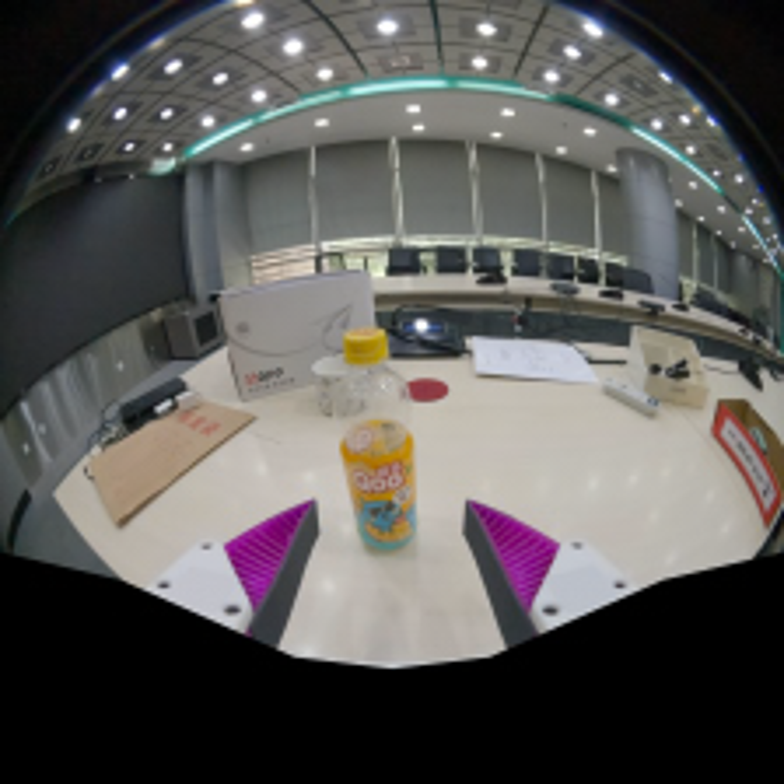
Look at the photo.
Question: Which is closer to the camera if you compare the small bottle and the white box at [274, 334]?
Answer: The small bottle

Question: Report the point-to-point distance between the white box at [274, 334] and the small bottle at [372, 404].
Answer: Roughly 428 mm

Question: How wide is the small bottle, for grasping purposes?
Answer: Roughly 54 mm

